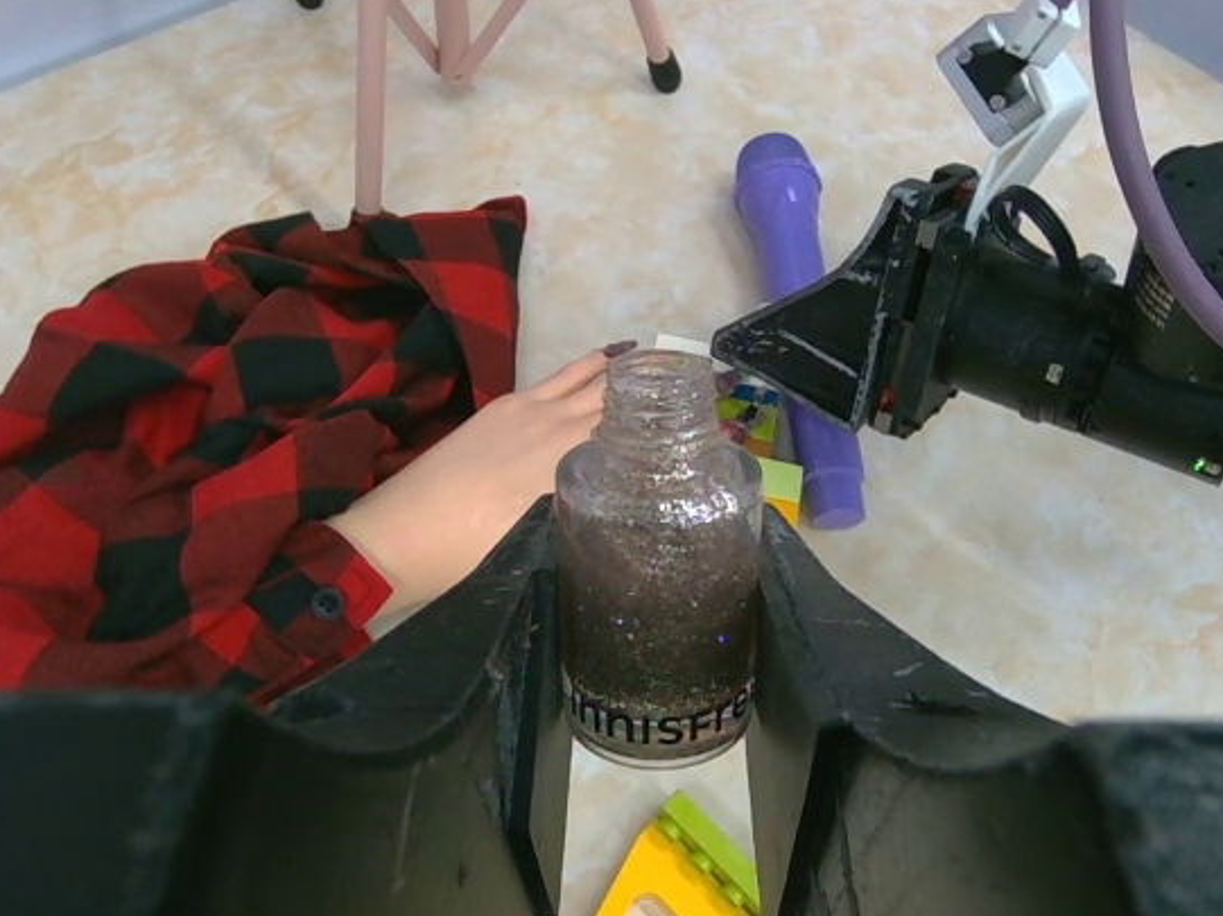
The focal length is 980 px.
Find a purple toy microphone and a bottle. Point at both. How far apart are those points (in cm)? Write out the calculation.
Purple toy microphone: at (776, 179), depth: about 53.4 cm
Bottle: at (656, 503), depth: about 10.2 cm
Difference in the image plane: about 14.7 cm
Depth difference = 53.4 - 10.2 = 43.2 cm
Straight-line distance = sqrt(difference in the image plane^2 + depth difference^2) = sqrt(14.7^2 + 43.2^2) = 45.6 cm
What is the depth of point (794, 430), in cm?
47.6
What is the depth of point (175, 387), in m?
0.395
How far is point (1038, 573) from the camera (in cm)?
46.9
